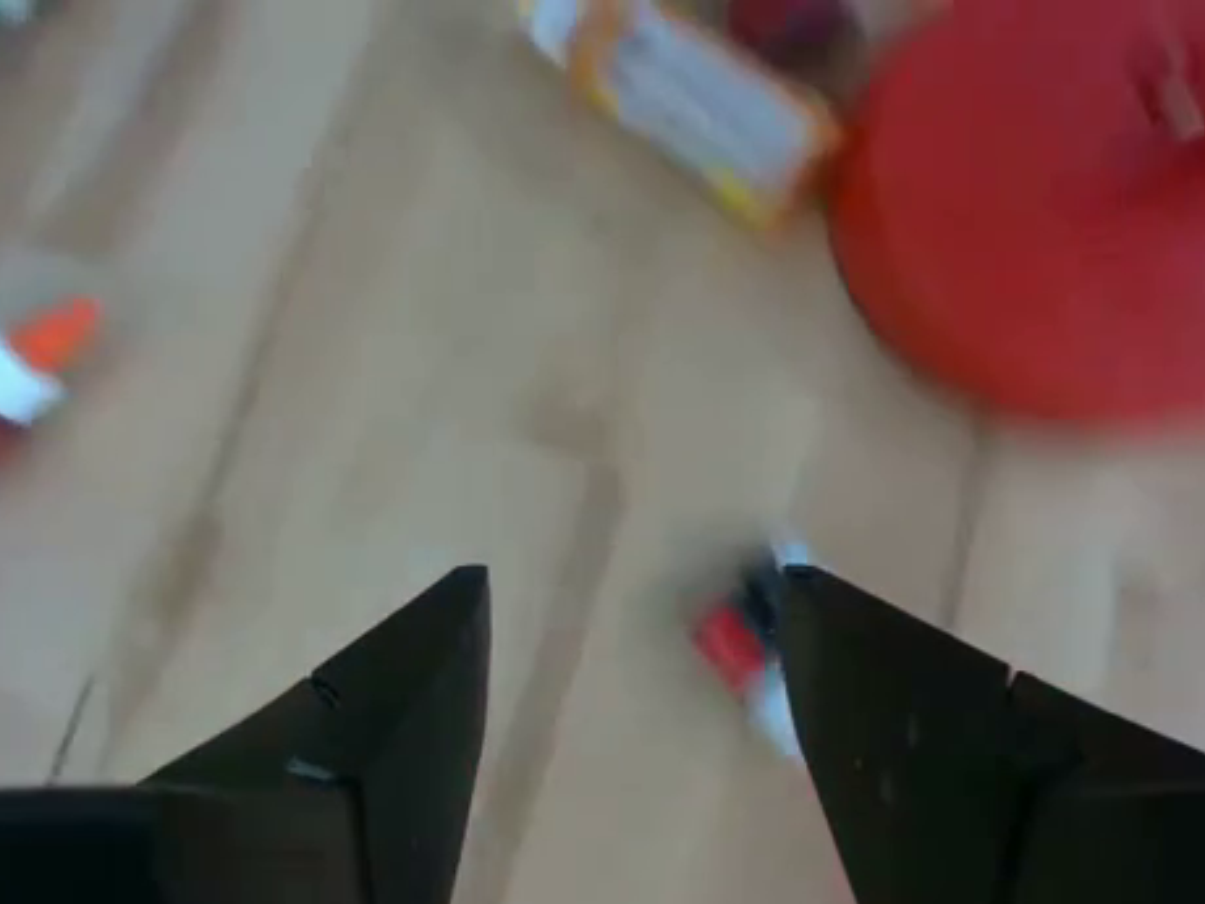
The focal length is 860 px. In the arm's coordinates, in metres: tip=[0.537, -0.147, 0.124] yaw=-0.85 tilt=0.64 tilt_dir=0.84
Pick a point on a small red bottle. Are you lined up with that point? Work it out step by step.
Small red bottle: pixel (747, 643)
Going straight down, the gripper lands at: (652, 664)
Gap right in the picture ≈ 0.024 m
Gap up in the picture ≈ 0.004 m
Picture right, in the arm's axes = (cos(yaw), sin(yaw)) = (cos(-0.85), sin(-0.85)) = (0.660, -0.751)
Picture up, in the arm's axes = (-sin(yaw), cos(yaw)) = (0.751, 0.660)
Move = gap right × picture right + gap up × picture up = 0.024 × (0.660, -0.751) + 0.004 × (0.751, 0.660) = (0.019, -0.015) m
Goal = tip + move = (0.537, -0.147) + (0.019, -0.015) = (0.556, -0.162) m
Distance to move = √(0.019² + (-0.015)²) = 0.024 m
Lined up (within 0.02 m)? 0.024 ≥ 0.02, so no
